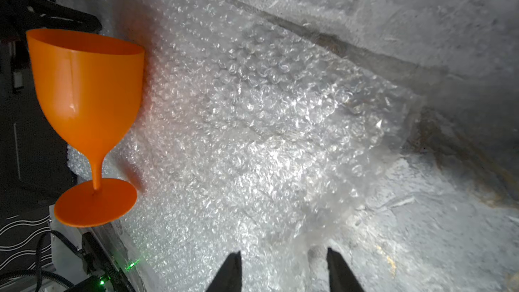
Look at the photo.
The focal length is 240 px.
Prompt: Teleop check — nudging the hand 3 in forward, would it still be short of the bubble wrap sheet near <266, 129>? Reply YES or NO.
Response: YES

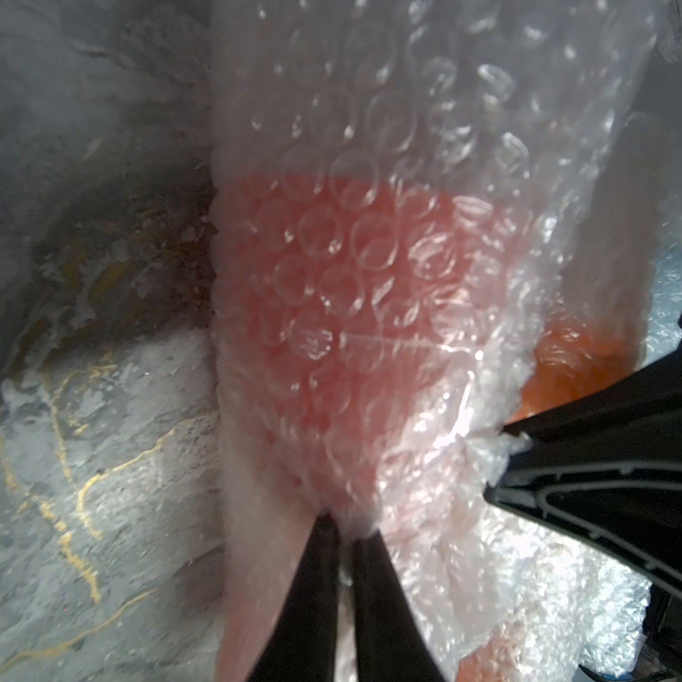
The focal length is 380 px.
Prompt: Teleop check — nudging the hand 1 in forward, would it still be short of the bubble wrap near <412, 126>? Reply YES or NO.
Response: NO

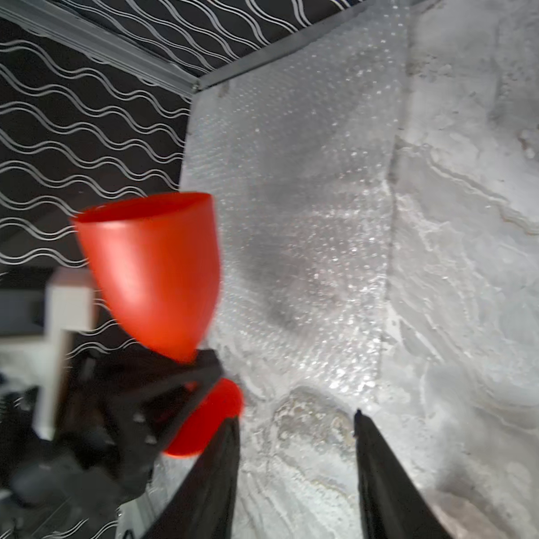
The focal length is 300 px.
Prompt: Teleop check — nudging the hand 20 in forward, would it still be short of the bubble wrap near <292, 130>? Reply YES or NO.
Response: NO

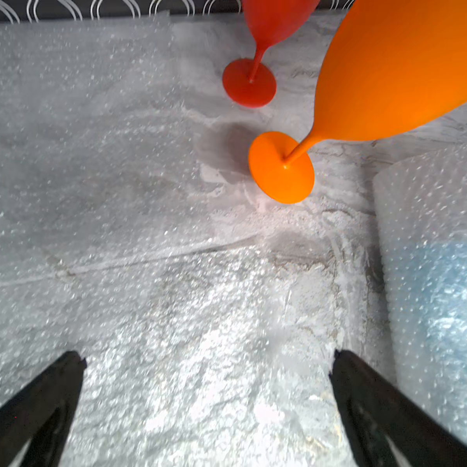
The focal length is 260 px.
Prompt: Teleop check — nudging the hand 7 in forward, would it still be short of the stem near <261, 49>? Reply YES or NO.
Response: YES

